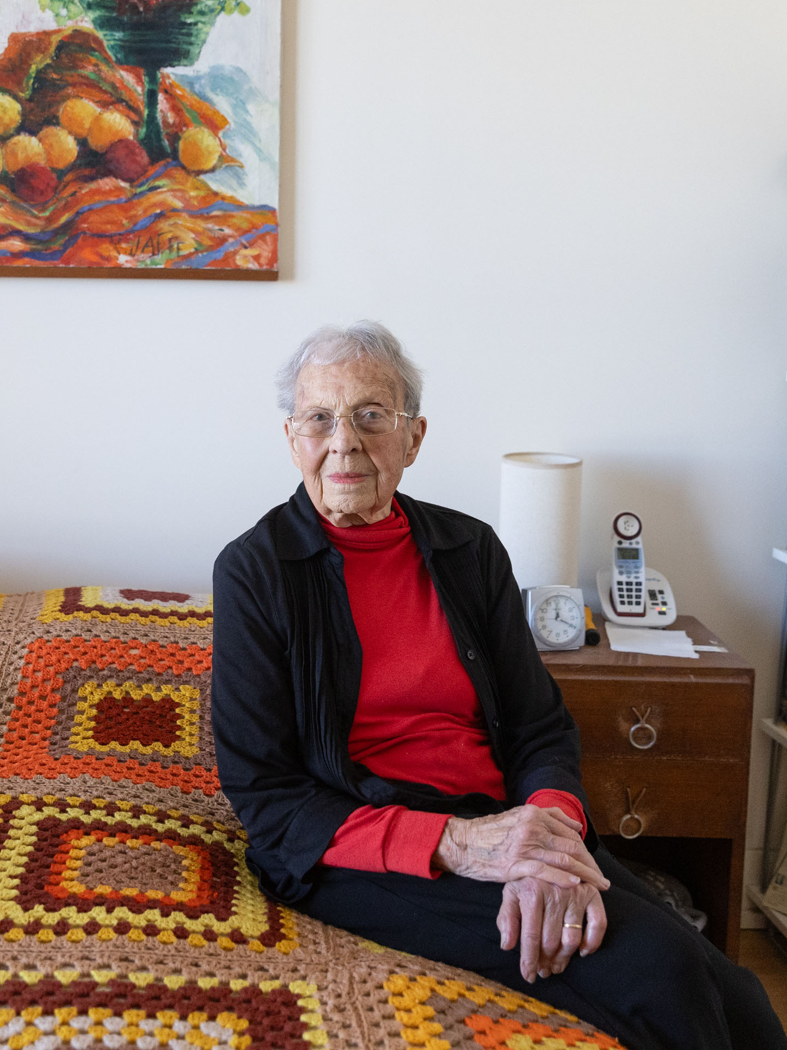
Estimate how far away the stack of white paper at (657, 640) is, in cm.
238.3
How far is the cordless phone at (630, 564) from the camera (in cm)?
249.4
